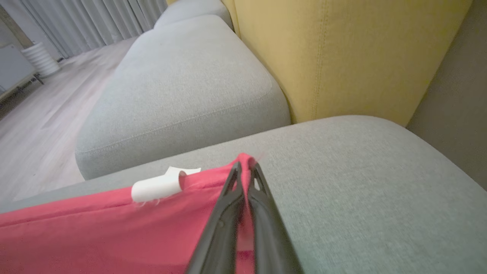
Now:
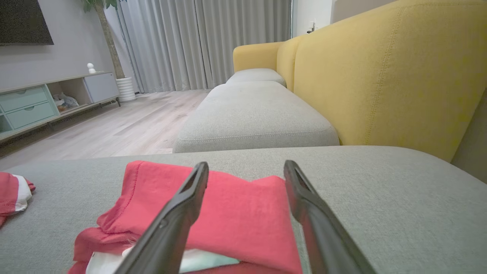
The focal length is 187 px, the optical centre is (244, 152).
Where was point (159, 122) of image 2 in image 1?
[91, 96]
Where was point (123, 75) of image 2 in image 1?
[30, 42]
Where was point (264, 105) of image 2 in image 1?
[187, 67]
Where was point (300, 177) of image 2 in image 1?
on the gripper
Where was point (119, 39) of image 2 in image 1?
out of view
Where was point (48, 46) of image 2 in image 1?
out of view
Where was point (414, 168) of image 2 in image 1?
[369, 177]
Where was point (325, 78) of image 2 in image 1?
[261, 10]
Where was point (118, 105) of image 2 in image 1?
[40, 83]
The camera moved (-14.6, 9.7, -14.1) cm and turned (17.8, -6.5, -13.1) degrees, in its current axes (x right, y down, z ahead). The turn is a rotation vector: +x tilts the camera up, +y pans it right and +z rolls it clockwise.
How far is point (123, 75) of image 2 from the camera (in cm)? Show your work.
In image 1: (30, 42)
Lens distortion: too large to triangulate
Depth by eye ≈ 301.1 cm
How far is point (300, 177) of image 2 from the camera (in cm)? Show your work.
In image 1: it moves with the camera, so can't triangulate
Depth by eye ≈ 9.5 cm
